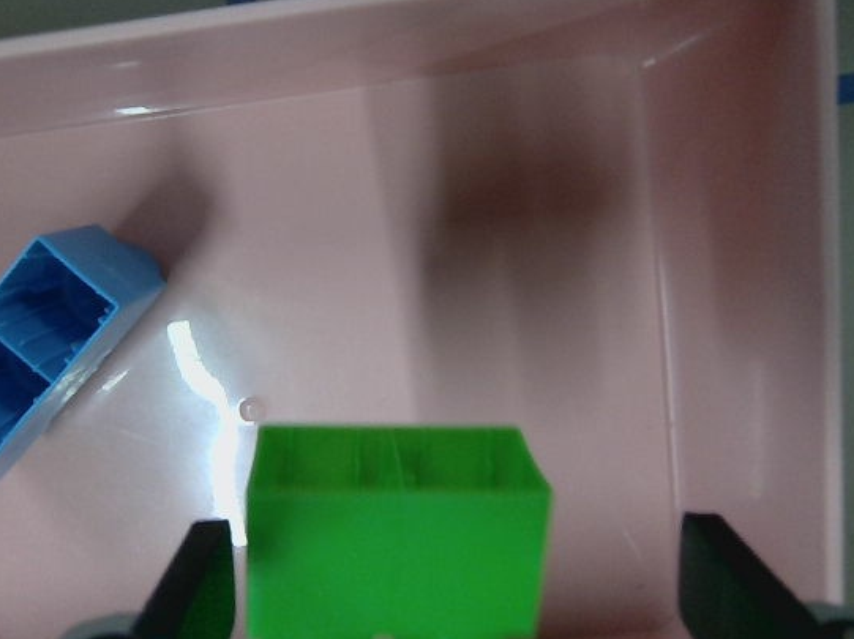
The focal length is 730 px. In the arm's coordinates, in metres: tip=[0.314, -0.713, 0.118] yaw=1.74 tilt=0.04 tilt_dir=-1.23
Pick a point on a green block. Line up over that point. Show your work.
Green block: at (397, 527)
Where the gripper would land: (453, 537)
Offset right in the image ≈ -0.011 m
Offset up in the image ≈ 0.010 m
Image right, in the arm's axes = (cos(yaw), sin(yaw)) = (cos(1.74), sin(1.74)) = (-0.168, 0.986)
Image up, in the arm's axes = (-sin(yaw), cos(yaw)) = (-0.986, -0.168)
Move = offset right × image right + offset up × image up = -0.011 × (-0.168, 0.986) + 0.010 × (-0.986, -0.168) = (-0.008, -0.013) m
Goal = tip + move = (0.314, -0.713) + (-0.008, -0.013) = (0.306, -0.726) m
Length of the move = √((-0.008)² + (-0.013)²) = 0.015 m
Lined up already (within 0.02 m)? 0.015 < 0.02, so yes
